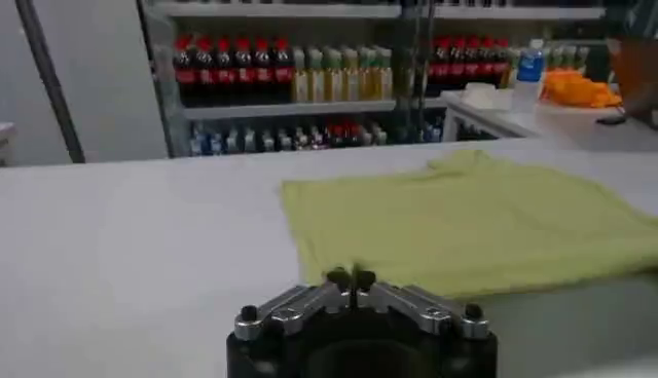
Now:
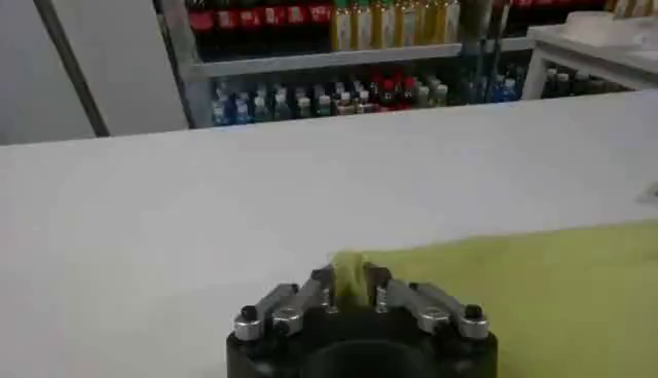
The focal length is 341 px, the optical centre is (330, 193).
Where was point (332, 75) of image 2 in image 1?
[294, 121]
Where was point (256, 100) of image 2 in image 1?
[228, 139]
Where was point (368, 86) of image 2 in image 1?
[322, 131]
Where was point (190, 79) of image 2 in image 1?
[173, 121]
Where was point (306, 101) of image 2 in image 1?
[271, 141]
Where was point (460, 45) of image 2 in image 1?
[394, 102]
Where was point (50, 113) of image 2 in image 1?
[33, 146]
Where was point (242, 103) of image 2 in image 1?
[215, 142]
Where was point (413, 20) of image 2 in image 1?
[357, 82]
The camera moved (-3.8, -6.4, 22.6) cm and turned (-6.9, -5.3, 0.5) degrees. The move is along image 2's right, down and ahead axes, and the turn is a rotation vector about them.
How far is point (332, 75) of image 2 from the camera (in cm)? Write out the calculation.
Match in image 1: (294, 121)
Lens distortion: small
Without the rotation = (294, 121) rotated by (6.9, 5.3, -0.5) degrees = (324, 77)
Disparity in x = 324 - 332 = -8 px, too small to triangulate
Estimated depth ~ 135.3 cm
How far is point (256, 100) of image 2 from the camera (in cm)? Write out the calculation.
Match in image 1: (228, 139)
Lens distortion: small
Without the rotation = (228, 139) rotated by (6.9, 5.3, -0.5) degrees = (259, 98)
Disparity in x = 259 - 256 = 3 px, too small to triangulate
Estimated depth ~ 116.7 cm
